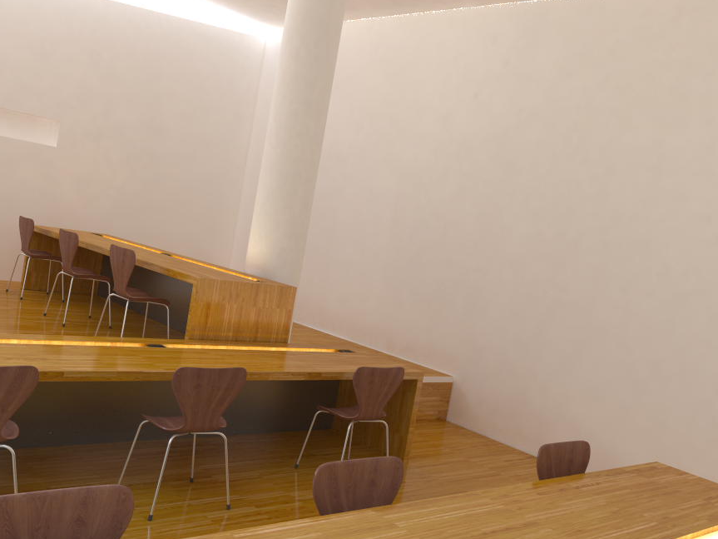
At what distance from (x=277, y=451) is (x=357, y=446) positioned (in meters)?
0.64

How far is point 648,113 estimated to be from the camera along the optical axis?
5.13 m

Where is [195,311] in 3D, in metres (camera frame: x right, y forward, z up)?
(-0.99, 4.47, -0.25)

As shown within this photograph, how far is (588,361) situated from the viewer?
528 cm

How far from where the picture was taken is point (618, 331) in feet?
16.9

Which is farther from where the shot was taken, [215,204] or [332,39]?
[215,204]

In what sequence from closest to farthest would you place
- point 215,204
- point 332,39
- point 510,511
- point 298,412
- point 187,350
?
1. point 510,511
2. point 187,350
3. point 298,412
4. point 332,39
5. point 215,204

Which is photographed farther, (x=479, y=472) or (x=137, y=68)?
(x=137, y=68)

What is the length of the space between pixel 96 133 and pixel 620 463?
5.81 meters

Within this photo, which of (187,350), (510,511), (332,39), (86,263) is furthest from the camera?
(86,263)

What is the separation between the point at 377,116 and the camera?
7.16 metres

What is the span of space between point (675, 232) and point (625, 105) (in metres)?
1.00

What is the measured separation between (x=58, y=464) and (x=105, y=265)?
12.4 feet

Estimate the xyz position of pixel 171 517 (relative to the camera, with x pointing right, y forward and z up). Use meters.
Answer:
(-0.85, 3.32, -1.12)

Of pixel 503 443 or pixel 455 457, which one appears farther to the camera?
pixel 503 443

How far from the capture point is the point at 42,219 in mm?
7316

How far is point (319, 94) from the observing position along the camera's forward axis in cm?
537

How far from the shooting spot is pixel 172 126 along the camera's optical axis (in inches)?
319

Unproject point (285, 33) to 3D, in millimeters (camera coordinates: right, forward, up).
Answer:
(-536, 5378, 1720)

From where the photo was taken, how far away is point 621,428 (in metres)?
5.06

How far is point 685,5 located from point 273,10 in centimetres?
426

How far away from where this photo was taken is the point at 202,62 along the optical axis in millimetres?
8222

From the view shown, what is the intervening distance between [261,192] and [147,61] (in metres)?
3.28
